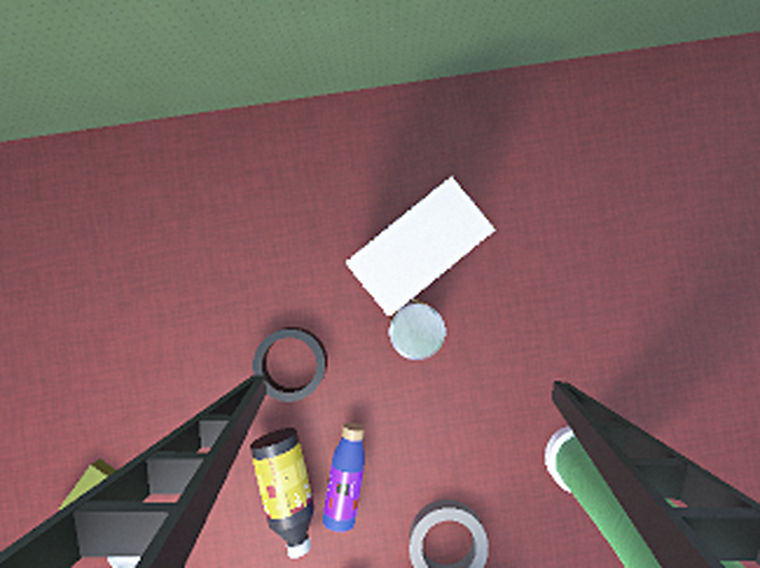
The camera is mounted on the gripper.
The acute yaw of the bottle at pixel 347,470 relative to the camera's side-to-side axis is 81°.
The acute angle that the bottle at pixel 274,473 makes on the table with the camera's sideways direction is 76°.
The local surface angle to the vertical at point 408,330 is 89°.
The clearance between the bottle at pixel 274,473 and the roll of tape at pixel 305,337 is 4.0cm.
